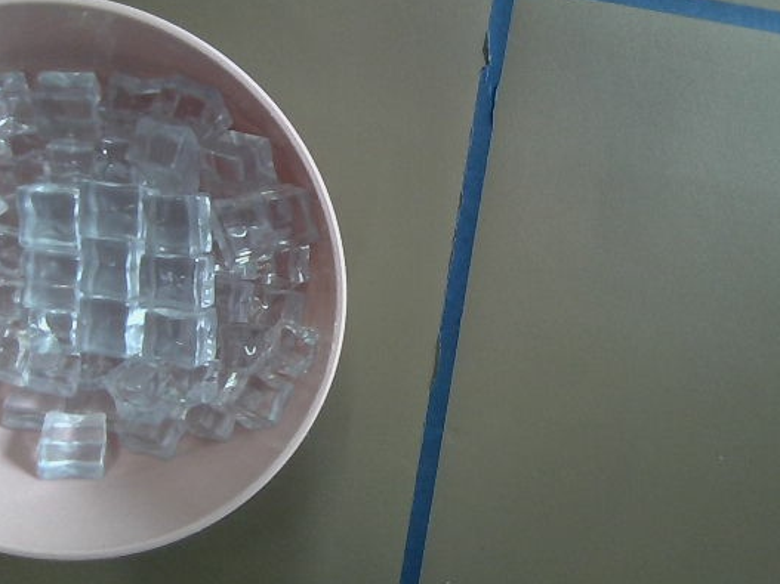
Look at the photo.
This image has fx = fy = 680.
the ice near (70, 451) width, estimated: 2.6 centimetres
